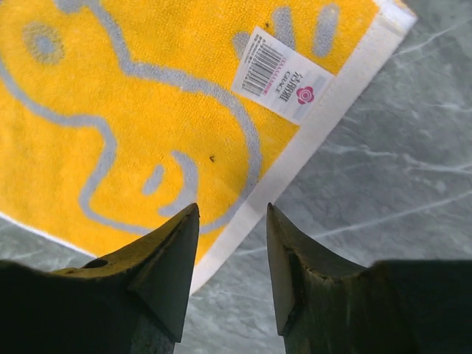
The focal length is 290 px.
required jaw opening for the white label = 3.0 centimetres
the white label longest dimension = 4.5 centimetres
depth at the yellow-patterned towel = 16.9 centimetres
true distance the yellow-patterned towel near [127, 128] to the white label near [276, 77] = 9.0 centimetres
